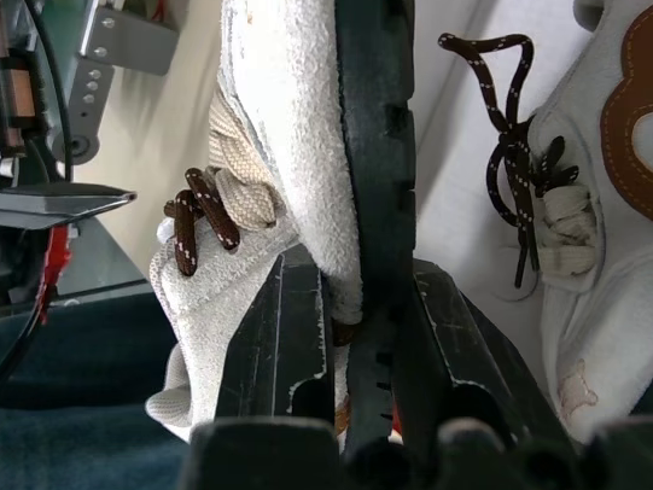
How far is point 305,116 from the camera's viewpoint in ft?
0.219

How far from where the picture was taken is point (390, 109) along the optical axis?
0.218 feet

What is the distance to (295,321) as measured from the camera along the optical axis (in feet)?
0.217

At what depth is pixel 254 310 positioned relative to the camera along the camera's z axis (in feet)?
0.232

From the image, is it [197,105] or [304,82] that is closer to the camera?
[304,82]

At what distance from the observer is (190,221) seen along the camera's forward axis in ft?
0.393

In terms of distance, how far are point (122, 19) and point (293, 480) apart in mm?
395

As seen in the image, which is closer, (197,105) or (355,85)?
(355,85)

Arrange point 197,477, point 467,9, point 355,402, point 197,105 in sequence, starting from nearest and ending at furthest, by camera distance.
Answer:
point 197,477 → point 355,402 → point 467,9 → point 197,105

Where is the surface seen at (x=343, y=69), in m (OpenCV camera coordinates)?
(0.002, -0.024, 0.065)

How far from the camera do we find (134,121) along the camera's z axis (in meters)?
0.413

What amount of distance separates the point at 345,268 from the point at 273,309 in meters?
0.013

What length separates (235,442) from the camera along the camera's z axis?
0.055 m

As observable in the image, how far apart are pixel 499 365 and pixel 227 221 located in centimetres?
7.1

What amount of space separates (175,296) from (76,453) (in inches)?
25.77

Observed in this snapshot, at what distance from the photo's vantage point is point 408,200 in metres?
0.070

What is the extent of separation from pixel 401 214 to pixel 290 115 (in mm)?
22

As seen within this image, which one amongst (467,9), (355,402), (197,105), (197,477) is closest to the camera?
(197,477)

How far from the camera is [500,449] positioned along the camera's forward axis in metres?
0.058

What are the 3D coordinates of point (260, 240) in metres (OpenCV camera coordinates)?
(-0.015, -0.001, 0.110)

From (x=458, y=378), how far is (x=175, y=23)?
384 mm

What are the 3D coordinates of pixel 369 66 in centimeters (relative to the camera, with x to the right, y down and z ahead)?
(0.6, -2.4, 6.5)

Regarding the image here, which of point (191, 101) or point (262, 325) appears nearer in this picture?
point (262, 325)
